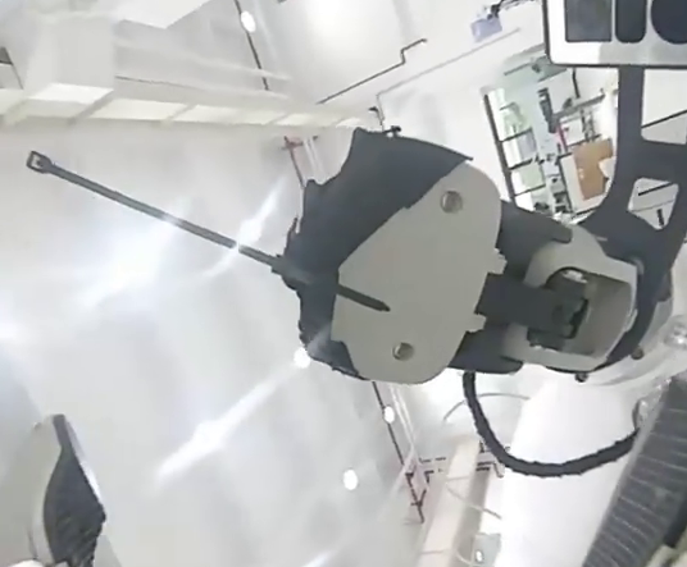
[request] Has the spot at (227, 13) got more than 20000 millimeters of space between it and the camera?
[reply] nope
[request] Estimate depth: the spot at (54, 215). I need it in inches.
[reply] 197.1
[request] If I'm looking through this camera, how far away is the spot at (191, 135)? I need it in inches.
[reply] 257.9
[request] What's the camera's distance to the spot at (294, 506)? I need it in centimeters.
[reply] 589.1
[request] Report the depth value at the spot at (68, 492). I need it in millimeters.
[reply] 96
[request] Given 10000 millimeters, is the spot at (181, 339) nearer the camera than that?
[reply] yep
